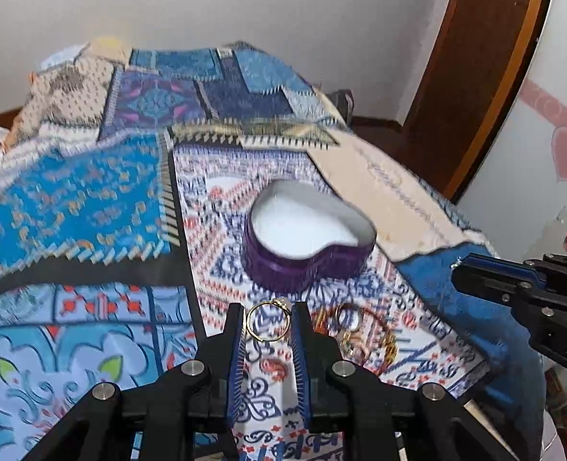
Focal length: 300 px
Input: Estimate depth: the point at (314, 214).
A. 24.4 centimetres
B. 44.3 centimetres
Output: A
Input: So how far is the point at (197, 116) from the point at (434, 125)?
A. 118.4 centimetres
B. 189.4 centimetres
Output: B
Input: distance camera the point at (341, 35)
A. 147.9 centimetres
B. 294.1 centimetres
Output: A
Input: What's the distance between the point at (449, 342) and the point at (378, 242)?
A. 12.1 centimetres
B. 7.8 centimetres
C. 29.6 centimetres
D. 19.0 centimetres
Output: A
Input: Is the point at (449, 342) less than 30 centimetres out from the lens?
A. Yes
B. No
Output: A
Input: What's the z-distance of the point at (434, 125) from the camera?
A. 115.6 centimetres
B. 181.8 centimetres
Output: B
